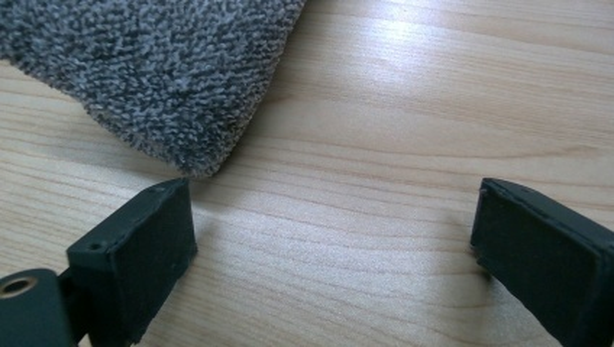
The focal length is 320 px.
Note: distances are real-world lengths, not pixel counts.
how far is it the point at (20, 23) to the point at (183, 263)
A rough figure will do. Write numbers in words. Seven centimetres.
The point at (20, 23) is less than 4.4 centimetres from camera, true? (Y/N) N.
Which is closest to the camera between the point at (320, 51) and the point at (183, 263)? The point at (183, 263).
Range to the point at (204, 178)? A rough figure will do. Write numbers in words. Eleven centimetres.
